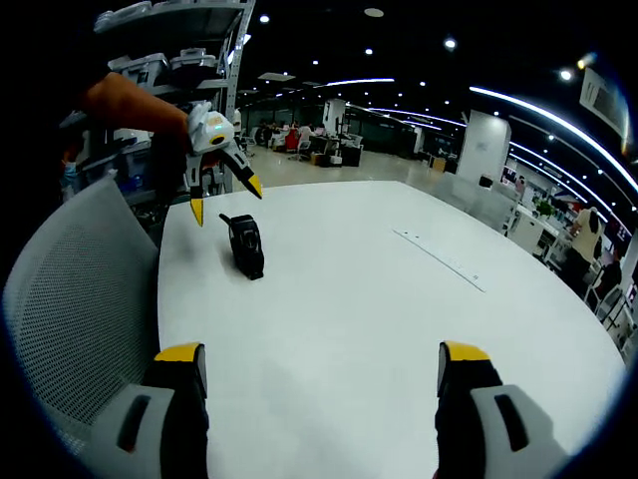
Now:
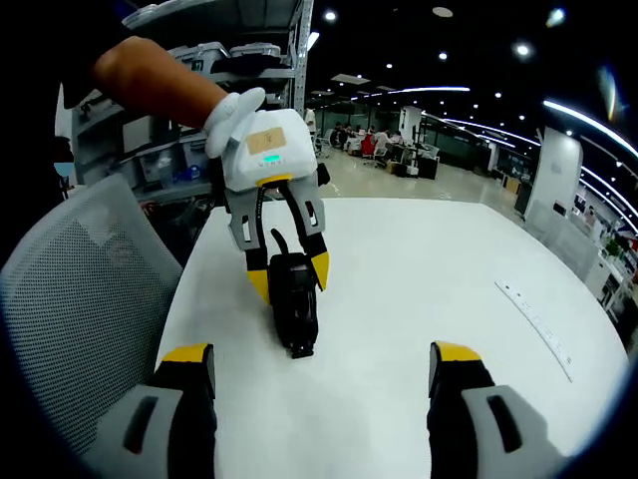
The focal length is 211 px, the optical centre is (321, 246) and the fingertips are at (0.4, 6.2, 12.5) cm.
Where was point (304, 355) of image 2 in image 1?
[257, 277]
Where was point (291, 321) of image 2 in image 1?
[246, 251]
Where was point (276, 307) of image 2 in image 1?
[235, 249]
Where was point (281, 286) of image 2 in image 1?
[238, 234]
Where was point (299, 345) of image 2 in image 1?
[253, 272]
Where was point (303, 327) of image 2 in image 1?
[254, 257]
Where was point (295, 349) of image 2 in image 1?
[251, 276]
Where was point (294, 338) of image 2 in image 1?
[250, 269]
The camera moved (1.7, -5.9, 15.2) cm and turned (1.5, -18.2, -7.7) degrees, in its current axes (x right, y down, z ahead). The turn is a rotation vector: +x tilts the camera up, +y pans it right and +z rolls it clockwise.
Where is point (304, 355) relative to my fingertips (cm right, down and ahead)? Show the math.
In image 1: (257, 277)
Lens distortion: too large to triangulate
Depth by eye ≈ 20.2 cm
Right of the camera ≈ -1.8 cm
Down from the camera ≈ 11.6 cm
Offset = (right, down, depth) − fingertips = (-1.8, 11.6, 20.2) − (0.4, 6.2, 12.5) = (-2.2, 5.4, 7.7) cm
Between the fingers? no
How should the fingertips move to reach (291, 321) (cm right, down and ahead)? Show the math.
In image 1: (246, 251)
Lens distortion: small
Without the rotation = (246, 251) rotated by (-1.5, 18.2, 7.7) degrees = (315, 251)
Parallax in y = 251 − 321 = -70 px
Pixels from centre = 251 − 246 = 5 px
Depth = (focal length × move down − pixels from centre × move ahead) / parallax = (211 × (-5.9) − 5 × 15.2) / (-70) = (-1244.9 − 76) / (-70) = -1320.9 / (-70) = 18.9 cm
Right of the camera ≈ -2.9 cm
Down from the camera ≈ 7.1 cm
Offset = (right, down, depth) − fingertips = (-2.9, 7.1, 18.9) − (0.4, 6.2, 12.5) = (-3.3, 0.9, 6.4) cm
Between the fingers? no
